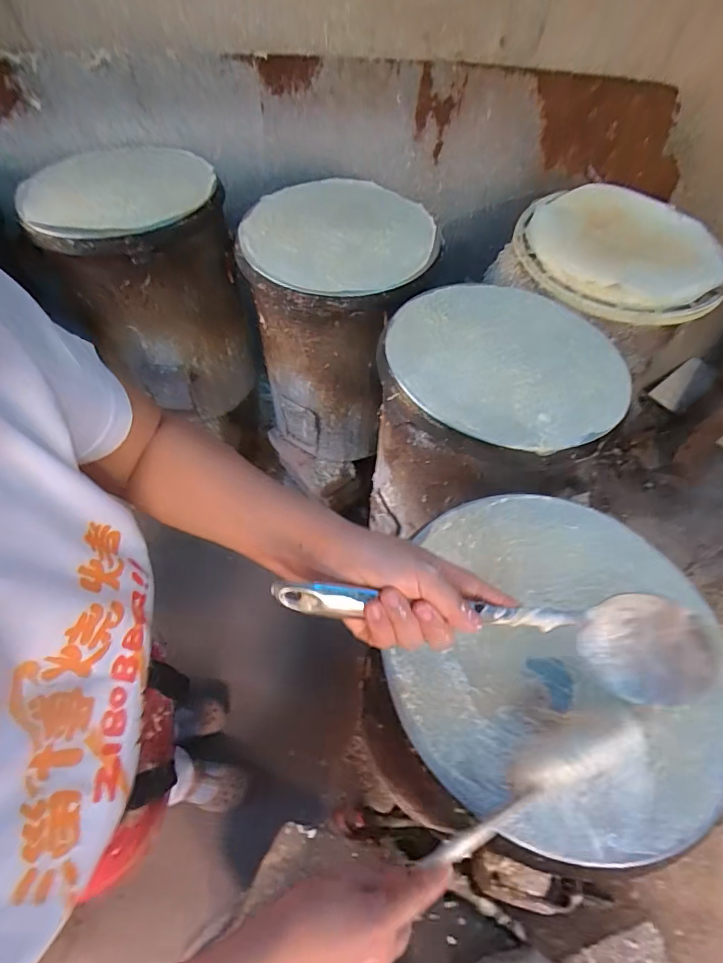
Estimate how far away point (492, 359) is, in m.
0.716
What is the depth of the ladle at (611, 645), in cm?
34.8
